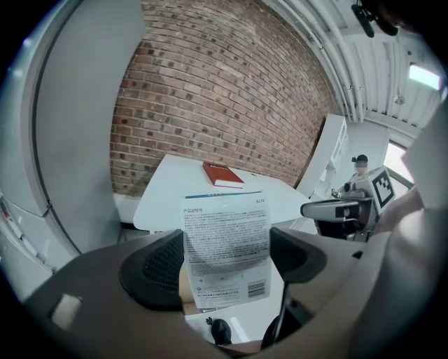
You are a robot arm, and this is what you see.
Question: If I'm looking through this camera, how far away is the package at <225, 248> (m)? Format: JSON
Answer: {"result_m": 0.081}

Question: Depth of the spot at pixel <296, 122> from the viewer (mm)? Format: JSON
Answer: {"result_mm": 974}

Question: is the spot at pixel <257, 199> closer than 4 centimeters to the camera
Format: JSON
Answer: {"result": false}

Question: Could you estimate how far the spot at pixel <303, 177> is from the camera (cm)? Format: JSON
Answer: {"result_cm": 138.8}

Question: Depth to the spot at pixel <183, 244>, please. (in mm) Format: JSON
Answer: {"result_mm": 78}

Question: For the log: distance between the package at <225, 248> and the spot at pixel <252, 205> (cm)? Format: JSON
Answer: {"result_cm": 4.4}

